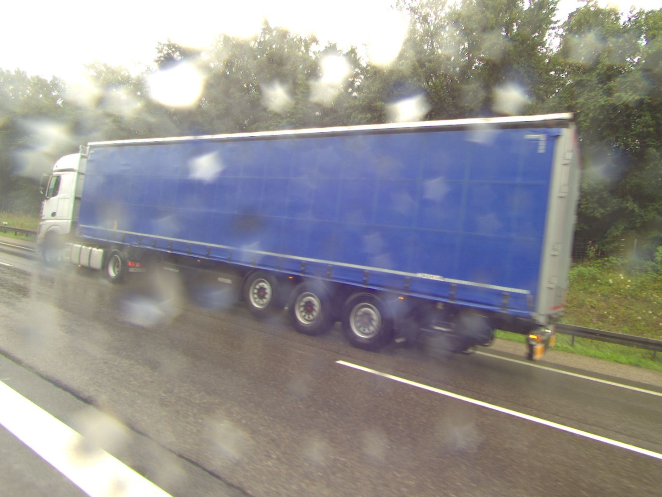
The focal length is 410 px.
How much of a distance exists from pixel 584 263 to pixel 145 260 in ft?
33.1

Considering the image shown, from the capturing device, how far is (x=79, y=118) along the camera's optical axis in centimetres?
4147

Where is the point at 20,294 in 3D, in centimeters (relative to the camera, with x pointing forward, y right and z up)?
(847, -612, -88)

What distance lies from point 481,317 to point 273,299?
4.20 meters

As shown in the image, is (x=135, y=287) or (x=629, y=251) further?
(x=629, y=251)

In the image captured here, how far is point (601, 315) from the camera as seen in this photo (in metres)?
12.8

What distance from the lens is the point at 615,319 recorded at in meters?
12.6

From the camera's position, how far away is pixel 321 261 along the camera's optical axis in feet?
25.7

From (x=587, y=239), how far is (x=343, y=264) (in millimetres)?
3945

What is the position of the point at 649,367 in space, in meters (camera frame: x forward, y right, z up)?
(10.23, 8.45, -3.02)

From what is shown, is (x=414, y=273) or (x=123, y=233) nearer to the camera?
(x=414, y=273)

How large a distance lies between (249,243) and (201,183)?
221cm

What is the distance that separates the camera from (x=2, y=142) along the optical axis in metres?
50.1

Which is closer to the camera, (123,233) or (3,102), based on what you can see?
(123,233)

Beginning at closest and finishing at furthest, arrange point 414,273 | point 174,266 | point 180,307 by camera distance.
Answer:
point 414,273 < point 180,307 < point 174,266

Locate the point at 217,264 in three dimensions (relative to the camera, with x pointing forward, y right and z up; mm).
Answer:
(9623, -2612, -366)

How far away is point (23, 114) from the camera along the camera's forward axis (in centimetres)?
4974

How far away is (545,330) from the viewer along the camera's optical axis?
589 centimetres

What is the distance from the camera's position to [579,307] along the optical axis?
5352mm

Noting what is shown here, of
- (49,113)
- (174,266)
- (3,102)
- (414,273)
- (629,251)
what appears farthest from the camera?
(3,102)

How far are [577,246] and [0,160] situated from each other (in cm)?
7334

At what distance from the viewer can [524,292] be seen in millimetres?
5702

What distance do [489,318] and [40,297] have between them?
8.51m
